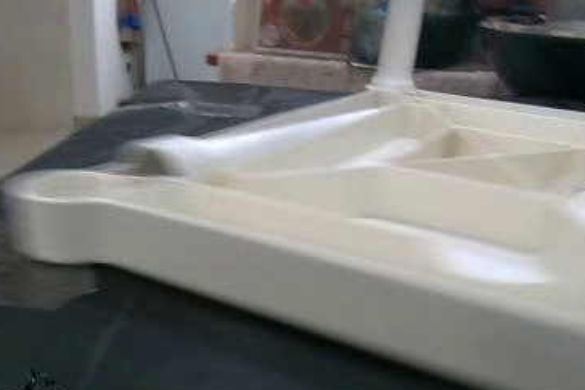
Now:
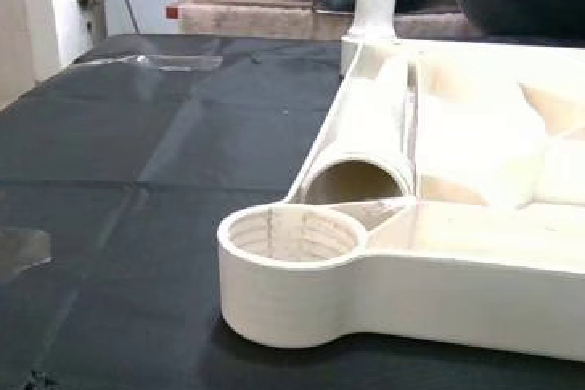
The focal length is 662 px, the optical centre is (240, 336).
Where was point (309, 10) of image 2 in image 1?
[344, 63]
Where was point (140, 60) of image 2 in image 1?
[181, 106]
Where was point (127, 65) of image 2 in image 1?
[169, 110]
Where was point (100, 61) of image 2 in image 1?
[143, 106]
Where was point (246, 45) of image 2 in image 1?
[283, 95]
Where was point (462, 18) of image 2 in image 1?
[493, 77]
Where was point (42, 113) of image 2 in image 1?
[88, 151]
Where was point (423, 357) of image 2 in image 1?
out of view
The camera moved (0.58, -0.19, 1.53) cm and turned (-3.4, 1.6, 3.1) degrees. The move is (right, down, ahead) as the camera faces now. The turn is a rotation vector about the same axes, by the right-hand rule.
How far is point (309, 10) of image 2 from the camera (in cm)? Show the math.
Match in image 1: (344, 63)
Lens distortion: small
Without the rotation = (344, 63) rotated by (3.4, -1.6, -3.1) degrees = (311, 12)
Parallax in x = 311 − 309 = 2 px, too small to triangulate
Depth ≈ 117.3 cm
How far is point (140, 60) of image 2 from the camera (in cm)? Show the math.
Match in image 1: (181, 106)
Lens distortion: small
Without the rotation = (181, 106) rotated by (3.4, -1.6, -3.1) degrees = (147, 64)
Parallax in x = 147 − 140 = 7 px, too small to triangulate
Depth ≈ 70.0 cm
